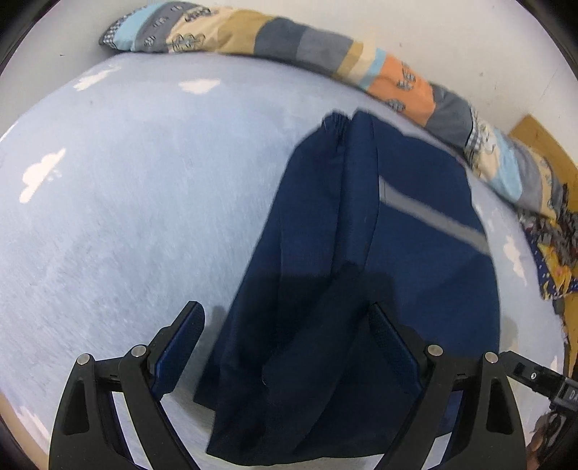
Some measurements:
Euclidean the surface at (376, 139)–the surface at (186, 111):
0.248 metres
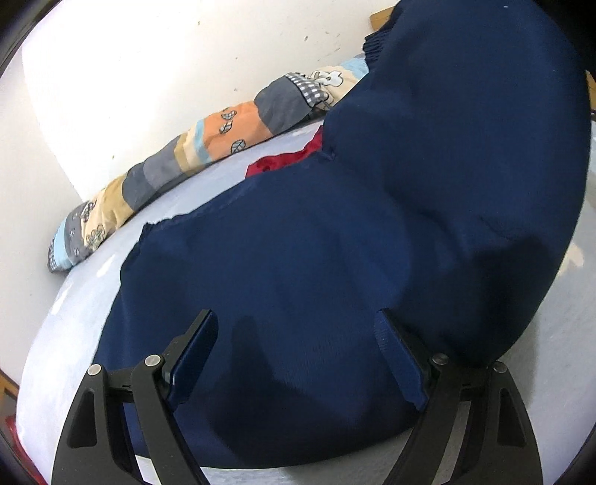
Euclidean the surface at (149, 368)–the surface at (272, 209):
0.164 metres
